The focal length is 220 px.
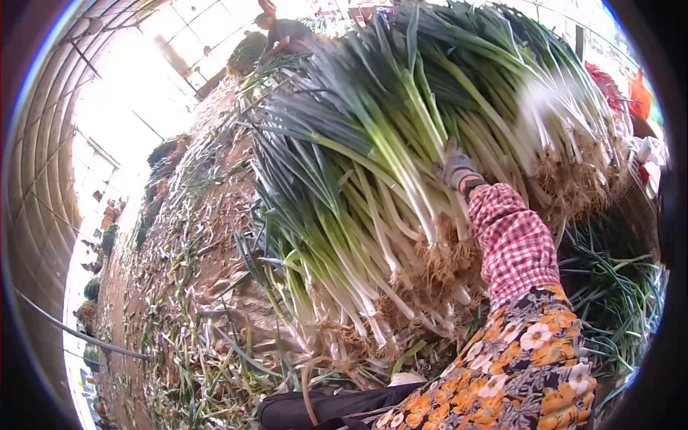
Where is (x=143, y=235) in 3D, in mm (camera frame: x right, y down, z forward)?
(-2422, 265, 1879)

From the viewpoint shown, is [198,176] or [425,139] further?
[198,176]

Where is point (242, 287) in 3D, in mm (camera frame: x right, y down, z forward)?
(-520, 393, 1037)

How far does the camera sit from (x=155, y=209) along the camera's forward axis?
2008mm

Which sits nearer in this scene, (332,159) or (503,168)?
(503,168)

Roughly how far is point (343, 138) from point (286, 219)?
314mm

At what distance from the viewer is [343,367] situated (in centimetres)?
62.5

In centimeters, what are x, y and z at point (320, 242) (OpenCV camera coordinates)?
(-6.4, 9.0, 68.4)

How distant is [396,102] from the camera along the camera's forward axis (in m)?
0.541

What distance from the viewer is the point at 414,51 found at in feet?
1.643

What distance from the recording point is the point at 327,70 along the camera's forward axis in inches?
24.41

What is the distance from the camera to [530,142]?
394 mm

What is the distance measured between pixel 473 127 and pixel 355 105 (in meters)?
0.339

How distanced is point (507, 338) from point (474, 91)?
23.85 inches

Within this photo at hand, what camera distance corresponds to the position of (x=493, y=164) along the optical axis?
0.453 meters

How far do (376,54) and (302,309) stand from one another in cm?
96.7

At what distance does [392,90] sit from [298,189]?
0.430 metres

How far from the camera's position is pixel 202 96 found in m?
4.451

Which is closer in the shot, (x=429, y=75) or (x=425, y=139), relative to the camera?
(x=425, y=139)

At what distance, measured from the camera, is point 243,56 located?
130.66 inches

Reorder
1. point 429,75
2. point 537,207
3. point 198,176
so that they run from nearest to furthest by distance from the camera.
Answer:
point 537,207, point 429,75, point 198,176

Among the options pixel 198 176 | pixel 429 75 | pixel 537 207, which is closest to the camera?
pixel 537 207

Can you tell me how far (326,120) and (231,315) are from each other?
104.6 cm
